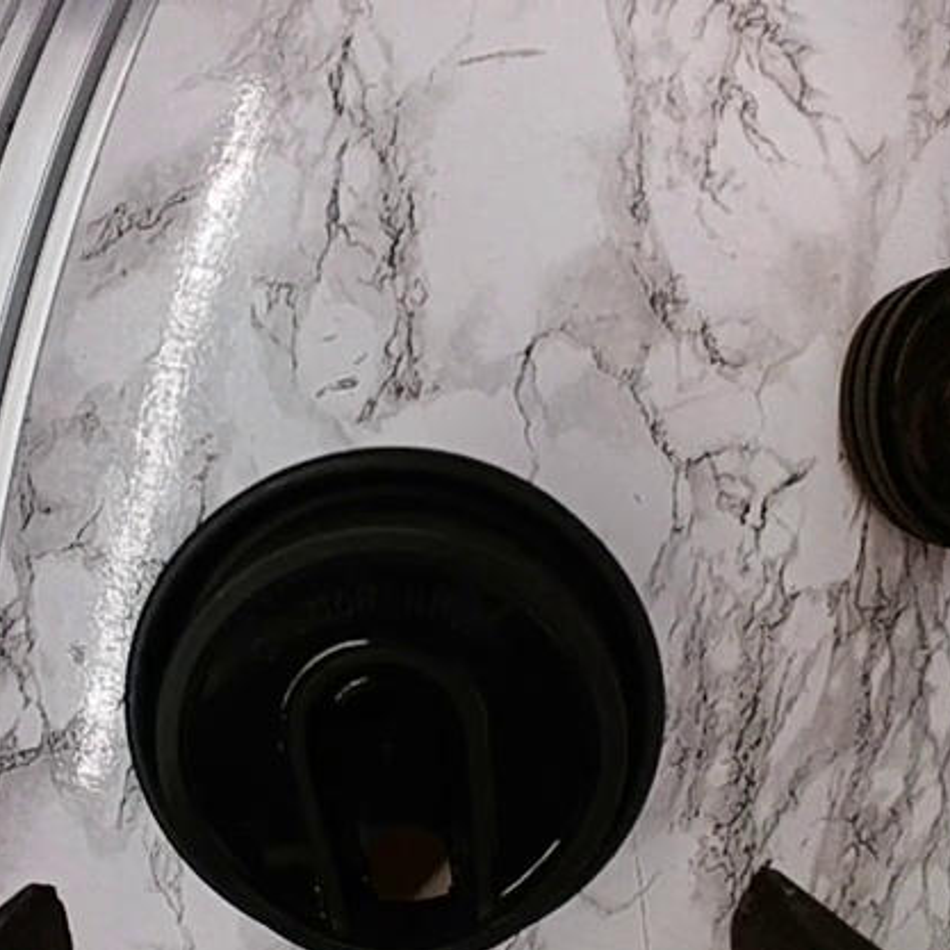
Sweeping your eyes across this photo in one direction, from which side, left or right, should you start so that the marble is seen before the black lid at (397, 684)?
right
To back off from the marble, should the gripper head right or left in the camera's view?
left
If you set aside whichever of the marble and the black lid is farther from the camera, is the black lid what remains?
yes
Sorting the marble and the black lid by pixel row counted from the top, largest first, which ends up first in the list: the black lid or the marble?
the black lid
